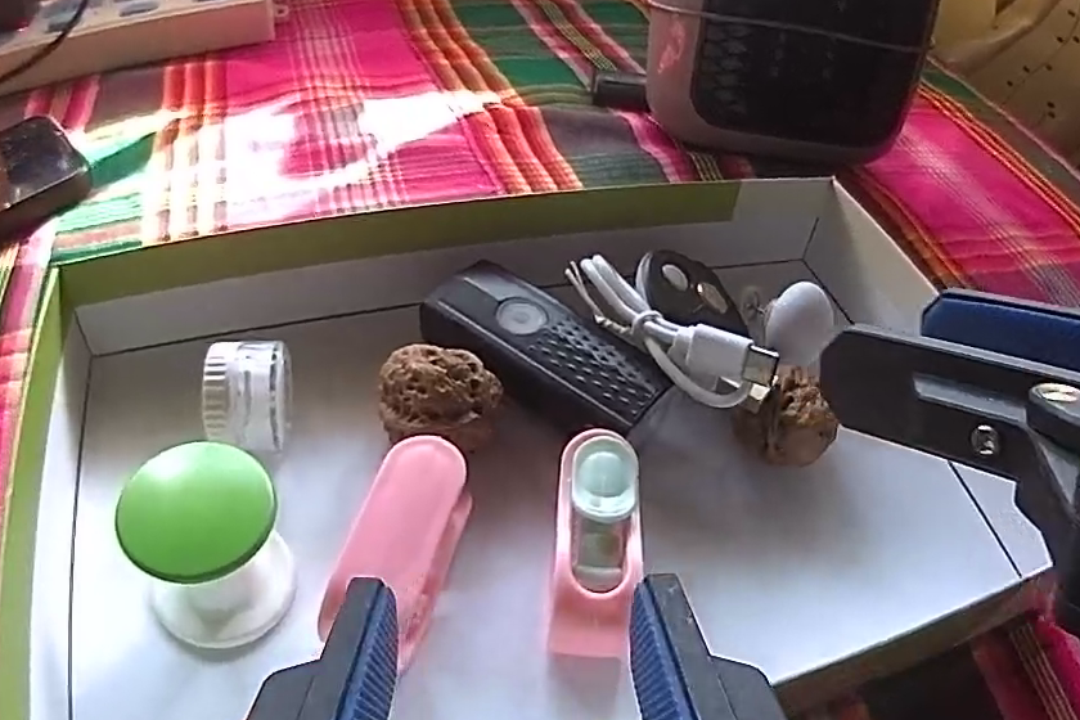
(1) width of the black remote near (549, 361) less than 1 centimeter? Write 1 for yes and 0 for no.
Solution: 0
(2) From the black remote near (549, 361) to the pink clip near (414, 512): what is the 3D move in camera-relative left/right, up/down and forward/back?
Solution: 2.9 centimeters left, then 3.2 centimeters down, then 3.4 centimeters back
